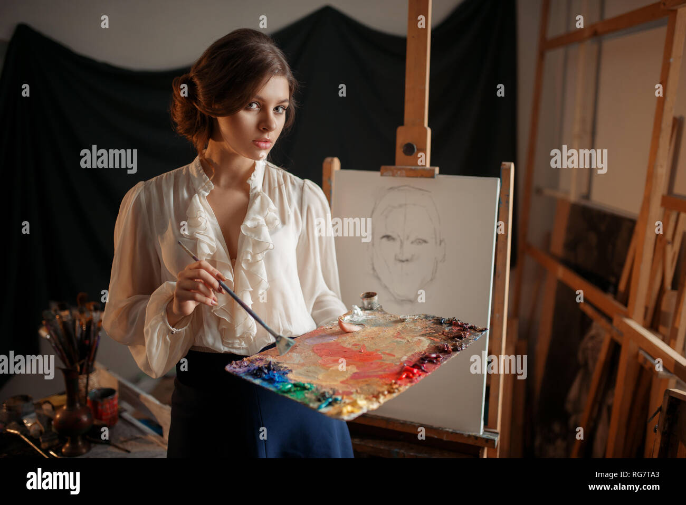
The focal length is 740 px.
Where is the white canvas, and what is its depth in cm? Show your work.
Pixel: (426, 267)
Edge pixels: (401, 178), (461, 429)
Size in pixels = √((461 − 401)² + (429 − 178)²) = 258 px
Actual size ≈ 57.4 cm
Depth = focal length × actual size ÷ size in pixels = 740 × 57.4 ÷ 258 = 164.6 cm
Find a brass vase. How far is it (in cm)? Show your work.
Pixel: (73, 418)
Edge pixels: (70, 370), (75, 456)
Size in pixels = √((75 − 70)² + (456 − 370)²) = 86 px
Actual size ≈ 18.9 cm
Depth = focal length × actual size ÷ size in pixels = 740 × 18.9 ÷ 86 = 162.6 cm
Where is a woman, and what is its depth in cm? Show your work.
Pixel: (233, 251)
Edge pixels: (226, 36), (230, 454)
Size in pixels = √((230 − 226)² + (454 − 36)²) = 418 px
Actual size ≈ 71.1 cm
Depth = focal length × actual size ÷ size in pixels = 740 × 71.1 ÷ 418 = 125.9 cm
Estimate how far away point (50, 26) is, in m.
2.038
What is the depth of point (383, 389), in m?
1.151
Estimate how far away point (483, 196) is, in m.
1.591
